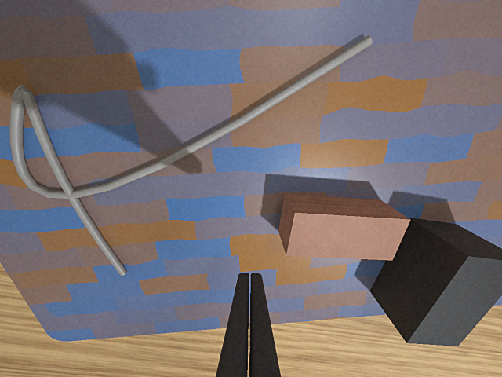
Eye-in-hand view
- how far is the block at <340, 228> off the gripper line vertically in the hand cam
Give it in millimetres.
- 3 mm up
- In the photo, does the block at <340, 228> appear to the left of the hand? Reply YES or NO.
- NO
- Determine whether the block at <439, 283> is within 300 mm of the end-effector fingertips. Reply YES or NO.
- YES
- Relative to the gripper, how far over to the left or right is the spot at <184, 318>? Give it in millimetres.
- 74 mm to the left
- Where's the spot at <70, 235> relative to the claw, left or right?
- left
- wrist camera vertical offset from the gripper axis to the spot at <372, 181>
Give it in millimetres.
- 27 mm up
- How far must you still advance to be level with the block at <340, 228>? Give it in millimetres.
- 45 mm
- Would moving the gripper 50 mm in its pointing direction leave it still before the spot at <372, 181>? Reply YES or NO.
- YES
